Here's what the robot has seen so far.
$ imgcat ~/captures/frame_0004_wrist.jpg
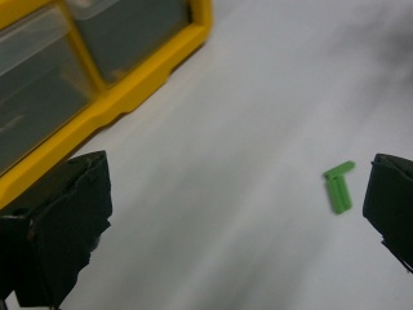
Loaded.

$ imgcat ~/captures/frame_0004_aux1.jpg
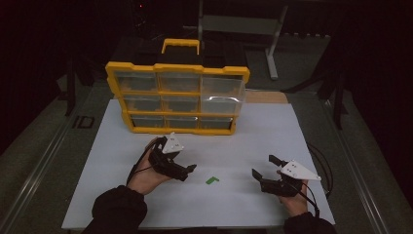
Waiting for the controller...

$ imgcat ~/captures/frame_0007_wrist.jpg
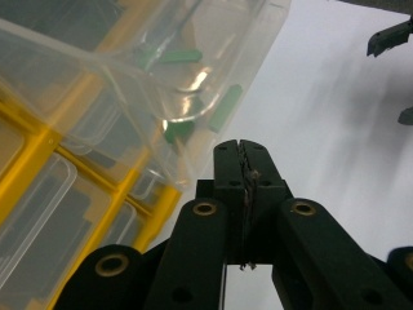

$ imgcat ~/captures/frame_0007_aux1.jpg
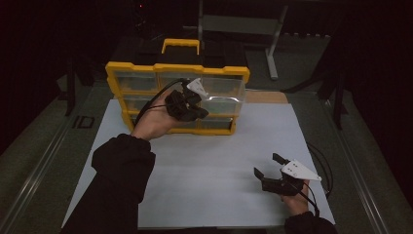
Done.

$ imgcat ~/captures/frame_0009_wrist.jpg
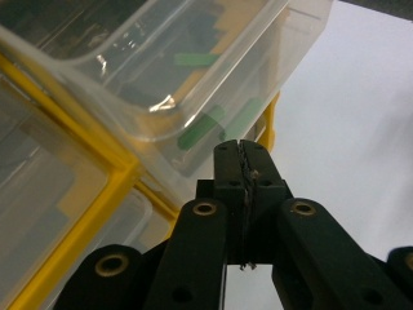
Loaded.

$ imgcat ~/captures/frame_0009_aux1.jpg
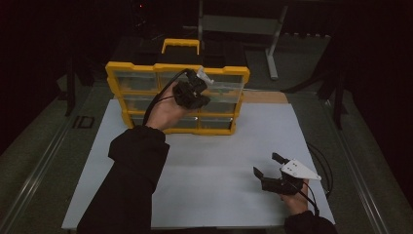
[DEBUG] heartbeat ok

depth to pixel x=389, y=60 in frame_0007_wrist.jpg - 0.387 meters.
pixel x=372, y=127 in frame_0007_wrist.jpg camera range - 0.348 meters.
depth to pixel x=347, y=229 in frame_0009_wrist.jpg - 0.298 meters.
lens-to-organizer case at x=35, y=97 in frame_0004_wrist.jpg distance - 0.189 meters.
